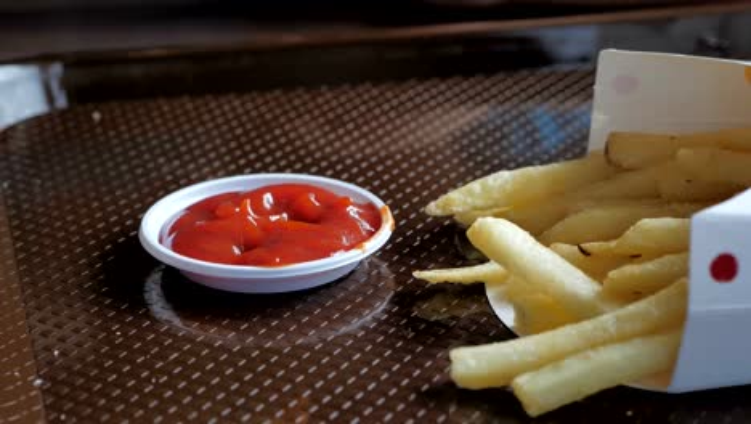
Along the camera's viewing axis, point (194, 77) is 66.3 cm out.
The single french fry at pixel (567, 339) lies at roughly 43.6 cm from the camera.
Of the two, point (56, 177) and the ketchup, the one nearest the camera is the ketchup.
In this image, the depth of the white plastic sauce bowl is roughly 48.8 cm.
